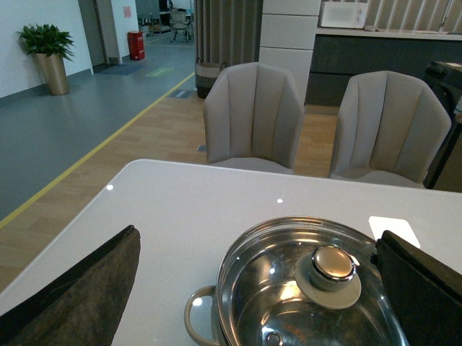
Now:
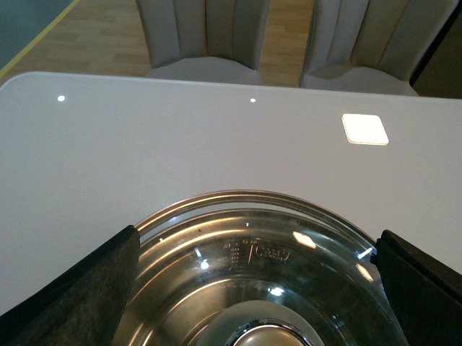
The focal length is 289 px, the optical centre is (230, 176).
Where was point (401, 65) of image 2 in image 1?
[413, 170]
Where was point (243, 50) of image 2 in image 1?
[281, 153]
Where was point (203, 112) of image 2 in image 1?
[261, 190]
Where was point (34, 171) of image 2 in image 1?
[149, 219]
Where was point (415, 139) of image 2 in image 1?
[420, 217]
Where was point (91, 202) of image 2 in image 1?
[188, 240]
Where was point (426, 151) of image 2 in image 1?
[429, 226]
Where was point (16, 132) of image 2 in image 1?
[135, 194]
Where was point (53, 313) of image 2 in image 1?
on the gripper
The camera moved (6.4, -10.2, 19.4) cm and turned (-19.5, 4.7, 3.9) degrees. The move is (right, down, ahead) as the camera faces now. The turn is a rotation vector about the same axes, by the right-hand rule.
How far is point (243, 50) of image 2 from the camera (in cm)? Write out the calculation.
In image 1: (281, 153)
Lens distortion: small
With the camera's turn undone = (281, 153) rotated by (19.5, -4.7, -3.9) degrees = (255, 45)
Disparity in x = 255 - 243 = 12 px
Pixels from centre = 255 - 230 = 25 px
Depth = (focal length * move right - pixels from centre * move ahead) / disparity = (289 * 6.4 - 25 * 19.4) / 12 = (1849.6 - 485) / 12 = 1364.6 / 12 = 113.7 cm
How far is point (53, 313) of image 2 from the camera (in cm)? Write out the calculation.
In image 1: it moves with the camera, so can't triangulate
Depth: about 6.1 cm
